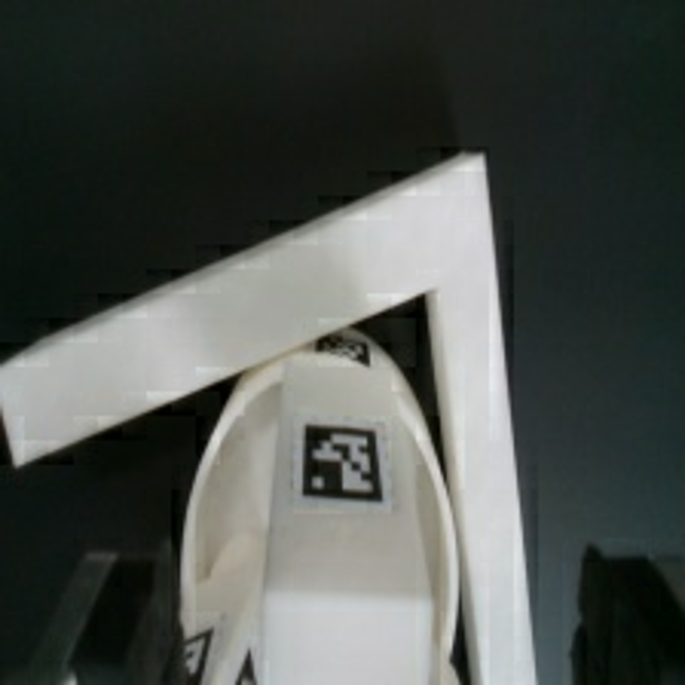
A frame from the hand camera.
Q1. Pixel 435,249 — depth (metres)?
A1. I'd estimate 0.162 metres.

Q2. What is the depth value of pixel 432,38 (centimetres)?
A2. Depth: 18.3 centimetres.

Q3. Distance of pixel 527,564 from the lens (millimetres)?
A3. Somewhere near 210 millimetres.

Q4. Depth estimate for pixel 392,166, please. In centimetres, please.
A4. About 18.9 centimetres from the camera.

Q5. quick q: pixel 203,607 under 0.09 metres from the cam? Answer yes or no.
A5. no

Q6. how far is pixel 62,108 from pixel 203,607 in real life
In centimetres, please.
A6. It comes to 11.8 centimetres.

